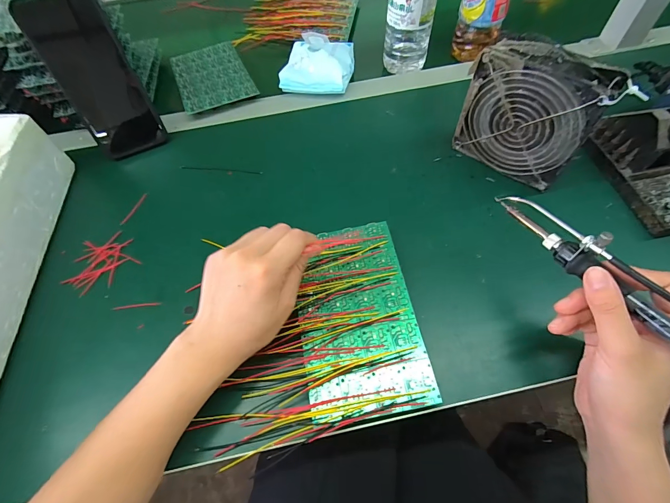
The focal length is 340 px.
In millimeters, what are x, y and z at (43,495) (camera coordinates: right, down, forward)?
(-194, 163, 225)

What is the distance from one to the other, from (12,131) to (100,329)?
229mm

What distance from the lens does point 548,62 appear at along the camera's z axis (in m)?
0.30

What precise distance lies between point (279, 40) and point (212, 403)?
0.55 m

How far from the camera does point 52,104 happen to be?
1.434 ft

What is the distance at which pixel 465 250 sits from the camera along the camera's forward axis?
343 mm

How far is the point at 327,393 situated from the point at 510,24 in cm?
100.5

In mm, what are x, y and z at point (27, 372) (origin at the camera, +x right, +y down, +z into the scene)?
(-282, 111, 310)

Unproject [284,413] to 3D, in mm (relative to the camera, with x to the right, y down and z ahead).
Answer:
(-40, 129, 267)

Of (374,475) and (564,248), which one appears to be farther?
(374,475)

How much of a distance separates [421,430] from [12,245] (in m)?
0.48

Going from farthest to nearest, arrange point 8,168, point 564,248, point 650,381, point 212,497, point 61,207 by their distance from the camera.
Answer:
1. point 212,497
2. point 61,207
3. point 8,168
4. point 564,248
5. point 650,381

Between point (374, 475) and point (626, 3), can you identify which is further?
point (626, 3)

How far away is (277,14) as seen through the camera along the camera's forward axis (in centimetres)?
60.1

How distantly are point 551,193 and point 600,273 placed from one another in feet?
0.54

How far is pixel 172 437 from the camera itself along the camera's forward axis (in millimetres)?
248

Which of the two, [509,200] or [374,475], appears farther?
[374,475]

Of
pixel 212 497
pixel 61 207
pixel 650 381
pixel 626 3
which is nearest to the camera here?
pixel 650 381

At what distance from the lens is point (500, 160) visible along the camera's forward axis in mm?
381

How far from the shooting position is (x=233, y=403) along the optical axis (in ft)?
0.94

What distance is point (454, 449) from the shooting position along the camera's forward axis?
40.8 cm

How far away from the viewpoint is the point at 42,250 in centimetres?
36.0

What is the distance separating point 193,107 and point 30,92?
0.616ft
